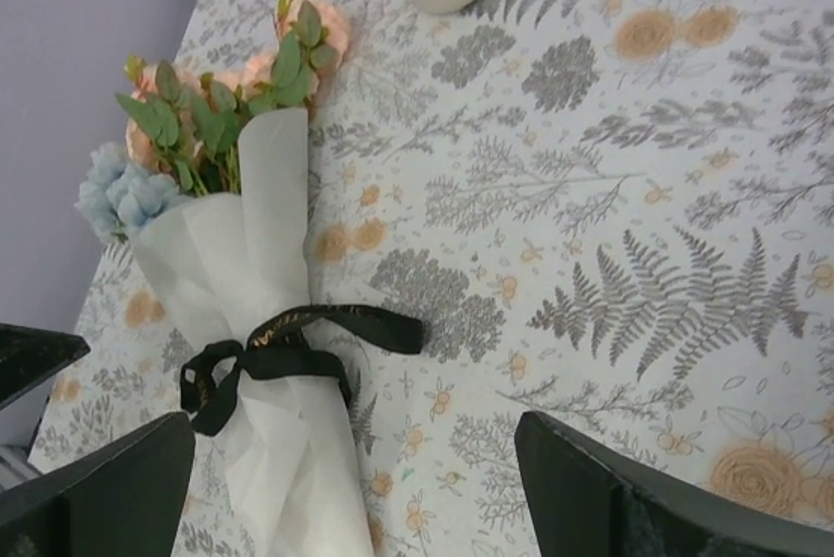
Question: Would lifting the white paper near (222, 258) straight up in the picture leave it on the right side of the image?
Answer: no

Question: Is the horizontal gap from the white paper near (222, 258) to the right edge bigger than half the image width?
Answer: yes

